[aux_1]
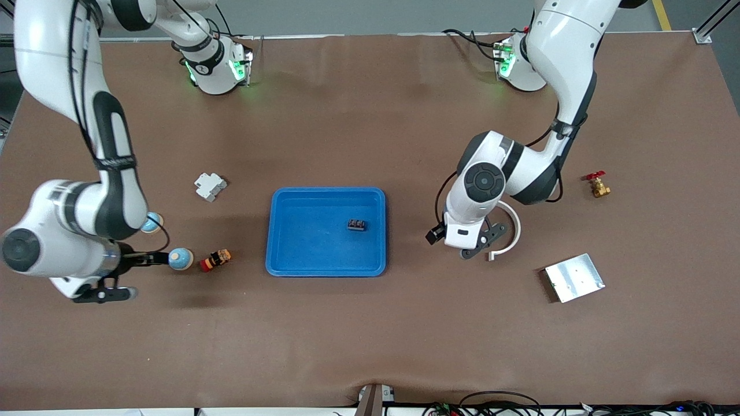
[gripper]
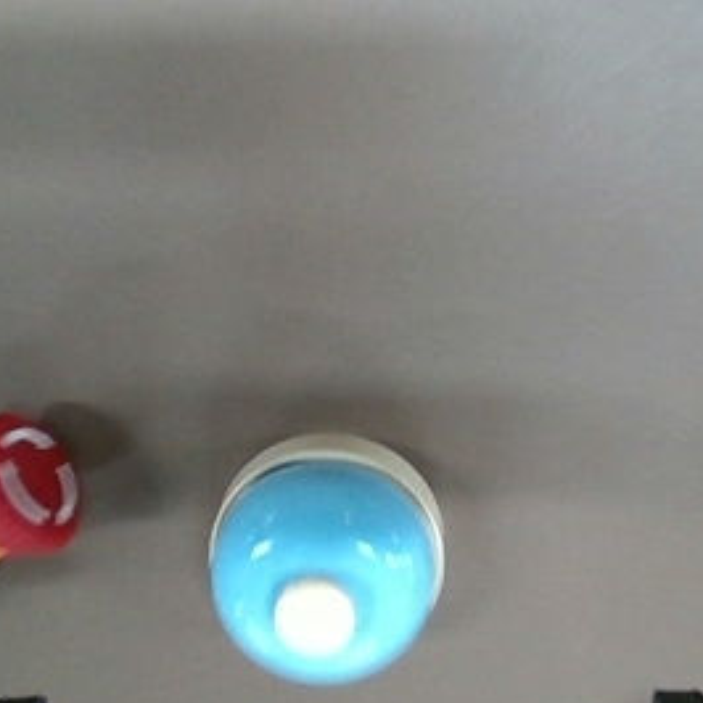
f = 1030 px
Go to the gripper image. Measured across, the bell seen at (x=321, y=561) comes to 62 millimetres.
